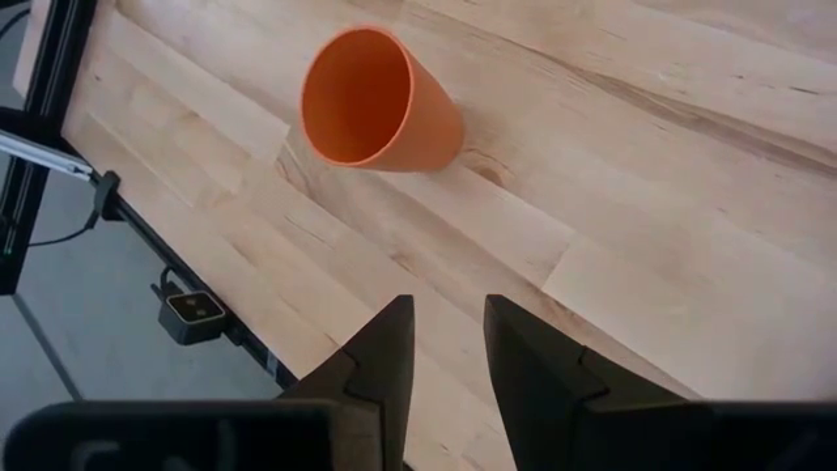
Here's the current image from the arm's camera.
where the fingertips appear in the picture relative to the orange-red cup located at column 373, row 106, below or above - Below.
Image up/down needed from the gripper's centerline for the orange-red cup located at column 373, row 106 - Up.
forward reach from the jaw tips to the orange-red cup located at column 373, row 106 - 21.9 centimeters.
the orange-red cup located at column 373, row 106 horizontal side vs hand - Left.
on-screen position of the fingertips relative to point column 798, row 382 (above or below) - Above.
